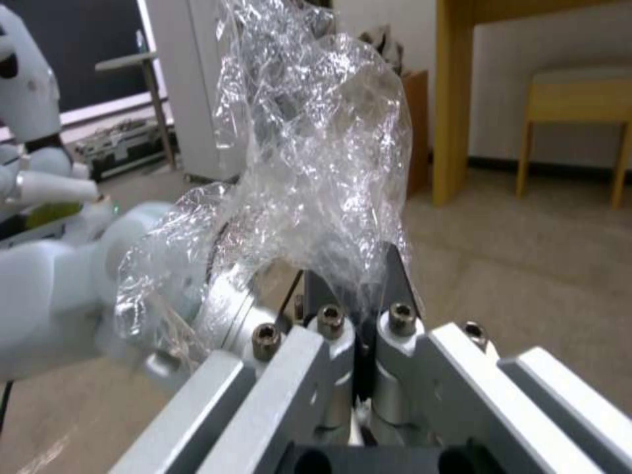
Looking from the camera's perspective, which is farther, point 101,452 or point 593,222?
point 593,222

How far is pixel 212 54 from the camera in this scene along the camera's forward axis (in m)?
1.911

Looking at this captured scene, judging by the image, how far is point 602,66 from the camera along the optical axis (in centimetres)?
122.6

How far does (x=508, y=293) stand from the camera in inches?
39.83

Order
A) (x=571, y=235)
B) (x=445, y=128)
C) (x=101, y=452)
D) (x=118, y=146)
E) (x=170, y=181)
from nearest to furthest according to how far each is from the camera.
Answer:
1. (x=101, y=452)
2. (x=571, y=235)
3. (x=445, y=128)
4. (x=170, y=181)
5. (x=118, y=146)

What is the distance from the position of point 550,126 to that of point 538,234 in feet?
1.839

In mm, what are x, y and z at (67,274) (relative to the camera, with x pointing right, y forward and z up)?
(-212, 270, -22)

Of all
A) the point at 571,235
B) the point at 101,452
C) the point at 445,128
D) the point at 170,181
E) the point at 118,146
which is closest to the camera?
the point at 101,452

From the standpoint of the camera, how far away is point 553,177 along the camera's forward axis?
1.559 m

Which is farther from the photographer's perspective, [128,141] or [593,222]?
[128,141]

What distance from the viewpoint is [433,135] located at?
1864 mm

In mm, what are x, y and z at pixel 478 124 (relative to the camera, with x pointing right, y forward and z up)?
(884, 1748, 480)

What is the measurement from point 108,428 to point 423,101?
5.419ft

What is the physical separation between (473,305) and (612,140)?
1.020 m

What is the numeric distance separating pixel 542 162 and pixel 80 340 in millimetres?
1898

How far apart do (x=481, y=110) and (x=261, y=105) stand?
1.899 metres

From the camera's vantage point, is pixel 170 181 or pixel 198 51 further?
pixel 170 181

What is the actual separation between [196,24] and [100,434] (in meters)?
1.657

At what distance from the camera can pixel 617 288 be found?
0.953m

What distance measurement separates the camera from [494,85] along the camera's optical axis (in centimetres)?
165.4

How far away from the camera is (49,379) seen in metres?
1.054

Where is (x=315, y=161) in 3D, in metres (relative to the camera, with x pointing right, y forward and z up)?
(-0.001, 0.125, 0.023)

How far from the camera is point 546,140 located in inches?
61.02
